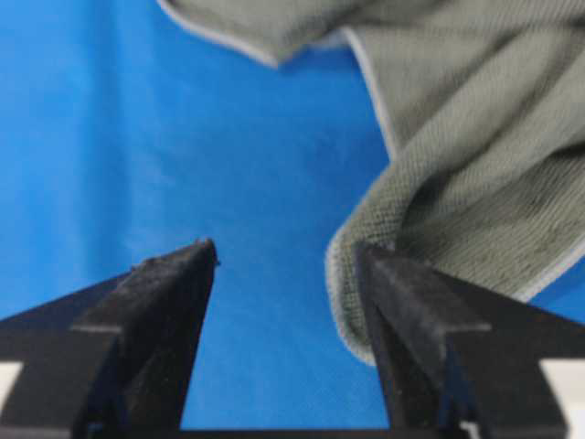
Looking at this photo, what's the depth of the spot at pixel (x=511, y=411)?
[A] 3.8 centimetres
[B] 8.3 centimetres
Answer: [B]
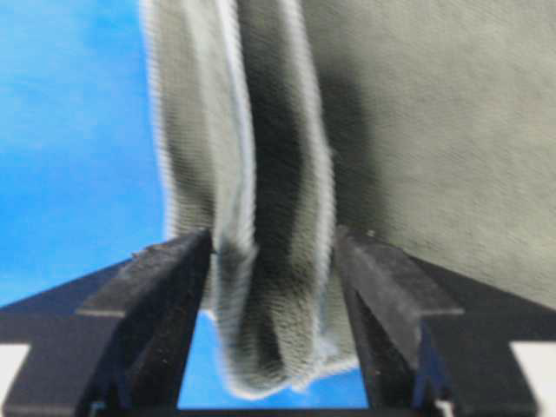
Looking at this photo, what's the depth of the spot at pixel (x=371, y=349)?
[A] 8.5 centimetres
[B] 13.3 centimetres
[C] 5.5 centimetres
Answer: [B]
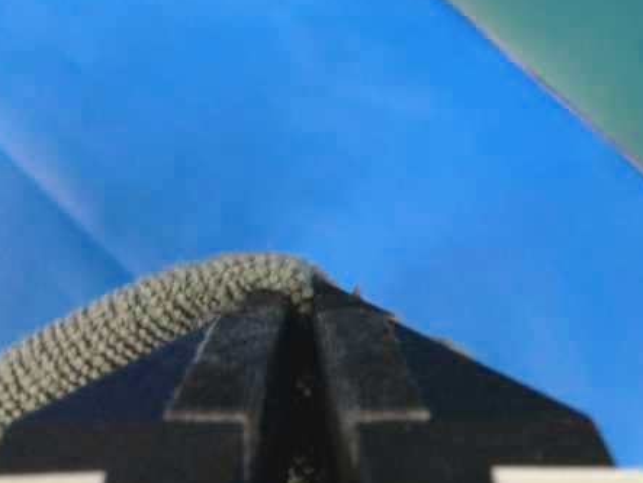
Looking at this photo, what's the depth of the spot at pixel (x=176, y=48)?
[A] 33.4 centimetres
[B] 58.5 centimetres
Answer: [A]
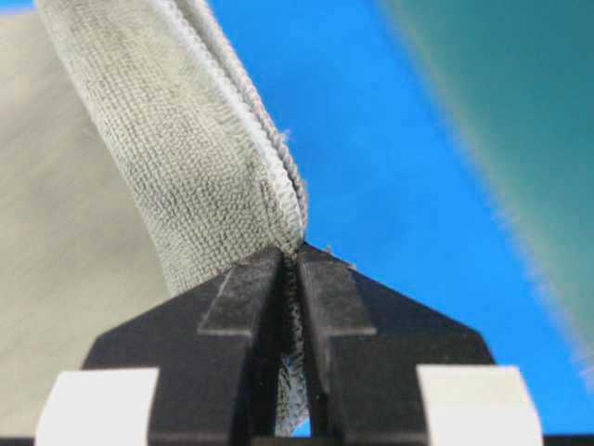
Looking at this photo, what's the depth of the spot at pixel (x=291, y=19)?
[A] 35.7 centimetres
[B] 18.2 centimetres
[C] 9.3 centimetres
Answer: [A]
